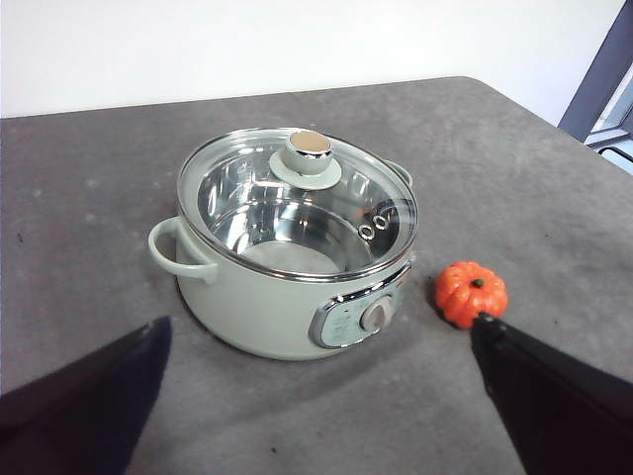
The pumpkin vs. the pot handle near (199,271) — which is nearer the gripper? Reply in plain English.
It's the pot handle.
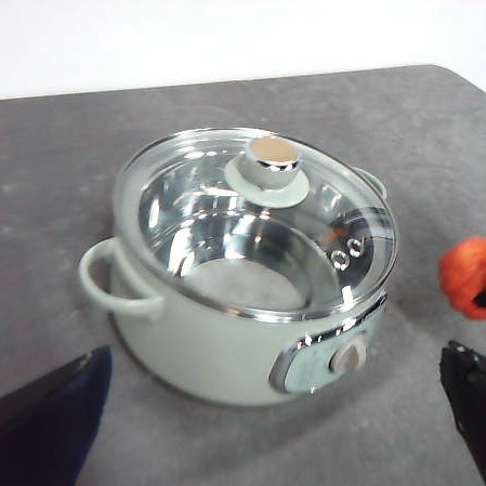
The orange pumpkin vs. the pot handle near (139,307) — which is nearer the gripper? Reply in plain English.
It's the pot handle.
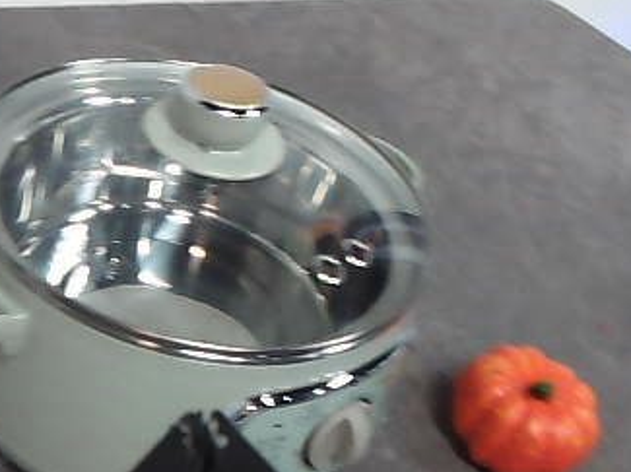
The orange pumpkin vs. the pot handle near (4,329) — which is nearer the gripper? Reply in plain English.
It's the pot handle.
